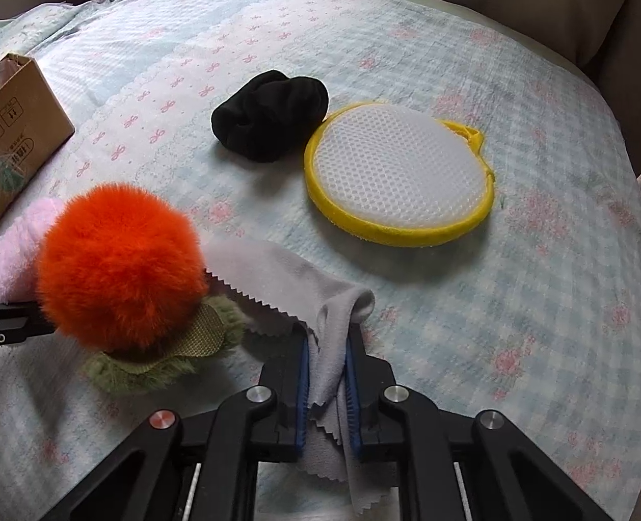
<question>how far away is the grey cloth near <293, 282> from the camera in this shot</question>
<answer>133 millimetres.</answer>
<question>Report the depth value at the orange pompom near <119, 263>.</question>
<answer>91 millimetres.</answer>
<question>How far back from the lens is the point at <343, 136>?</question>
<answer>169 millimetres.</answer>
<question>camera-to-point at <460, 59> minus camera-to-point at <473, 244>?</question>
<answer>101 millimetres.</answer>
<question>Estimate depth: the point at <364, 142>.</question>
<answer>166 millimetres.</answer>
